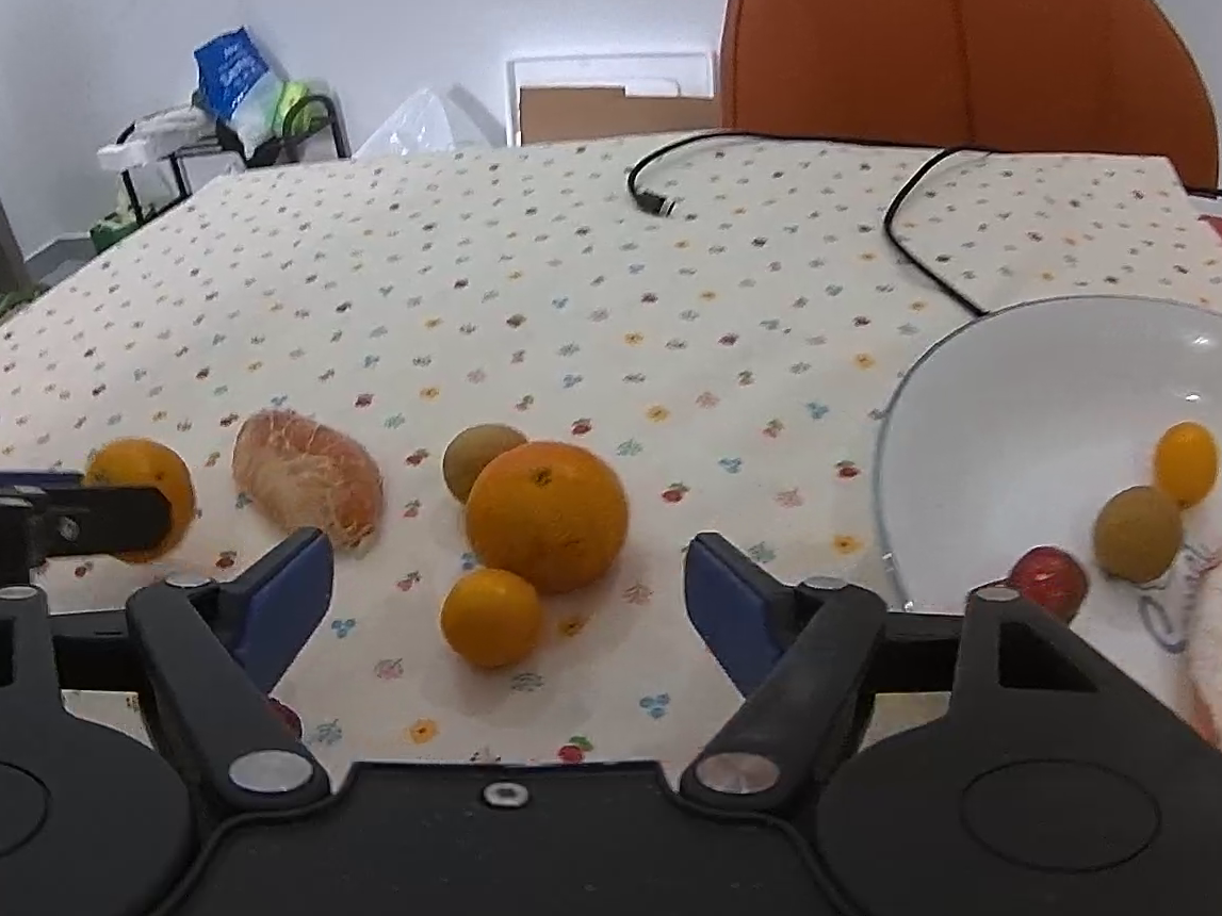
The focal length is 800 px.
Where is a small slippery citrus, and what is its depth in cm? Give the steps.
Pixel: (492, 614)
Endpoints: (440, 618), (541, 618)
Size in the image = 541 - 440 = 101 px
True size ~ 2.5 cm
Distance = focal length * true size / size in the image = 800 * 2.5 / 101 = 19.8 cm
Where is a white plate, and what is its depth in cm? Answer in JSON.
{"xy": [1037, 411], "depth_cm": 20.9}
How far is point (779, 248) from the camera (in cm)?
35.7
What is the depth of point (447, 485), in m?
0.242
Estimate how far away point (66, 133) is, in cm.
228.6
